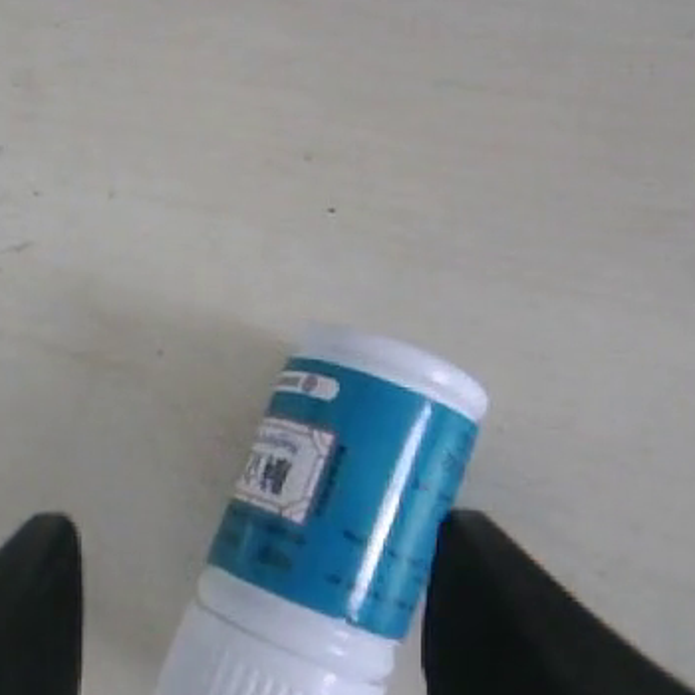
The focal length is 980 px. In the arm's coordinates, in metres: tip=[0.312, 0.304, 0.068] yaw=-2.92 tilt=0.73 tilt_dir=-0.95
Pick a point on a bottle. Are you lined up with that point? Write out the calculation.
Bottle: at (350, 505)
Spot straight below the gripper: (316, 587)
Offset right in the picture ≈ 0.006 m
Offset up in the picture ≈ 0.012 m
Picture right, in the arm's axes = (cos(yaw), sin(yaw)) = (cos(-2.92), sin(-2.92)) = (-0.976, -0.220)
Picture up, in the arm's axes = (-sin(yaw), cos(yaw)) = (0.220, -0.976)
Move = offset right × picture right + offset up × picture up = 0.006 × (-0.976, -0.220) + 0.012 × (0.220, -0.976) = (-0.003, -0.013) m
New position = tip + move = (0.312, 0.304) + (-0.003, -0.013) = (0.309, 0.291) m
Length of the move = √((-0.003)² + (-0.013)²) = 0.013 m
Lined up (within 0.02 m)? 0.013 < 0.02, so yes
